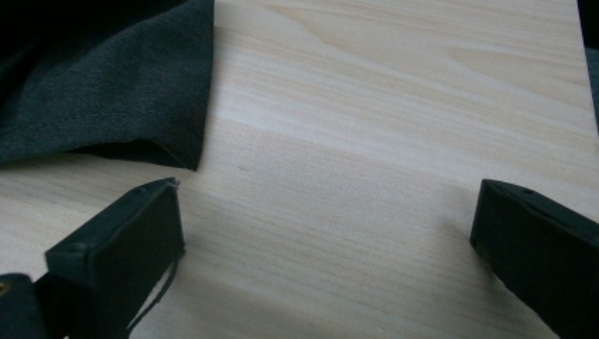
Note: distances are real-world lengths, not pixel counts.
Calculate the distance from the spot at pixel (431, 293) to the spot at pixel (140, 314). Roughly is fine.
approximately 3 inches
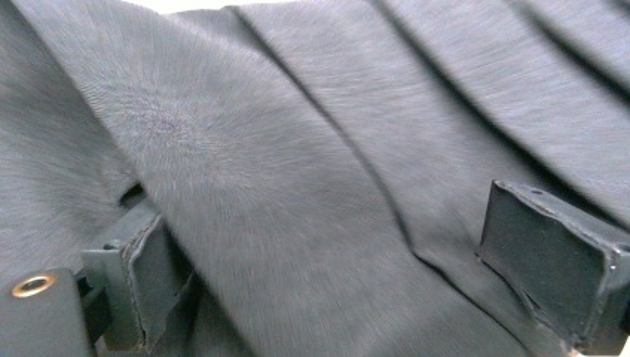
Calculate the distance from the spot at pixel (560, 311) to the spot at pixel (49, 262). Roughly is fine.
approximately 5 inches
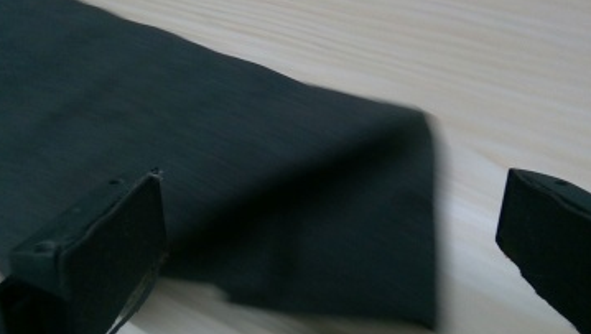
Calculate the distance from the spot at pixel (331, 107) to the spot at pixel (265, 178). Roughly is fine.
approximately 2 inches
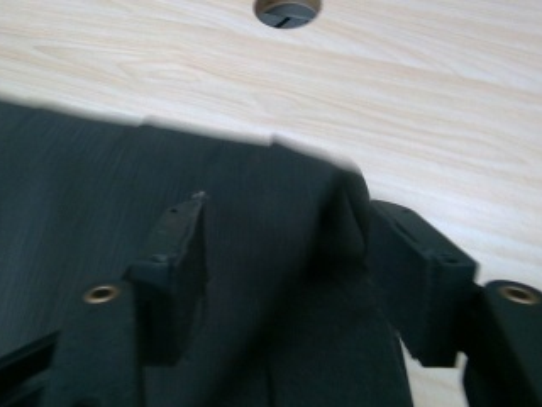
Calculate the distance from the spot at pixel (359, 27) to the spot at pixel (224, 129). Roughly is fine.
approximately 5 inches
